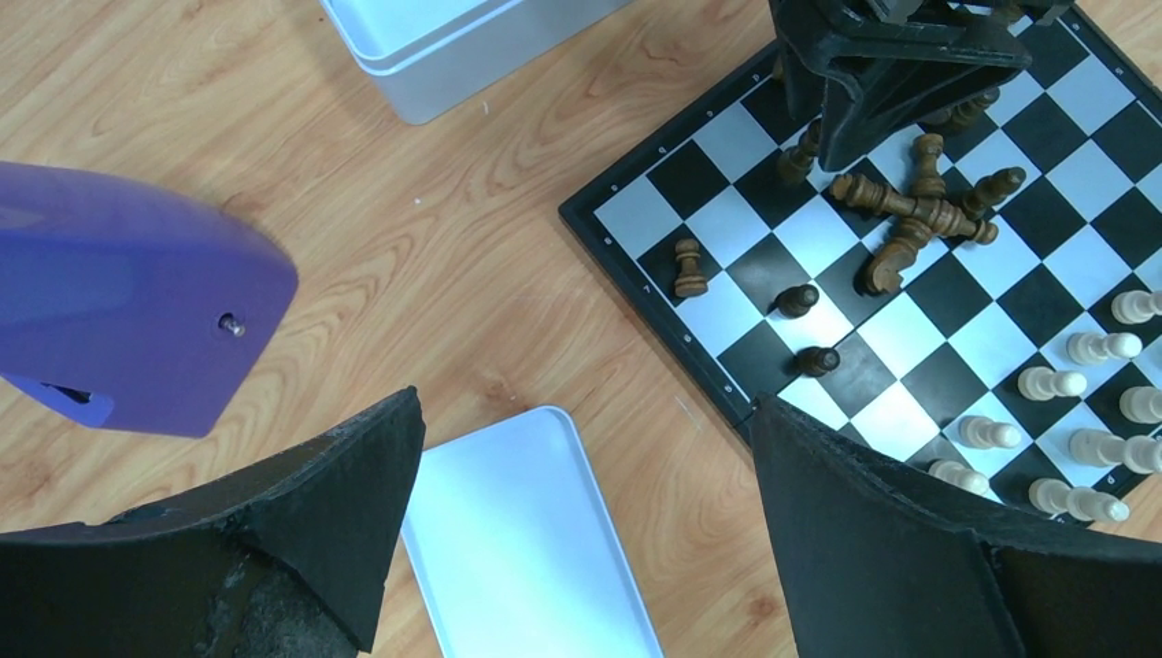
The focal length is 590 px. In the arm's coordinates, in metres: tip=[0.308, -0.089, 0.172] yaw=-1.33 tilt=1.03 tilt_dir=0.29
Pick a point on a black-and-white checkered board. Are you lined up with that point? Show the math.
Black-and-white checkered board: at (937, 343)
Where the gripper would land if lowered vertically: (608, 409)
Offset right in the image ≈ 0.164 m
Offset up in the image ≈ 0.033 m
Image right, in the arm's axes = (cos(yaw), sin(yaw)) = (cos(-1.33), sin(-1.33)) = (0.238, -0.971)
Image up, in the arm's axes = (-sin(yaw), cos(yaw)) = (0.971, 0.238)
Move = offset right · image right + offset up · image up = 0.164 · (0.238, -0.971) + 0.033 · (0.971, 0.238) = (0.071, -0.151) m
Goal = tip + move = (0.308, -0.089) + (0.071, -0.151) = (0.379, -0.240) m
Distance to move = √(0.071² + (-0.151)²) = 0.167 m
Lined up (within 0.02 m)? 0.167 ≥ 0.02, so no
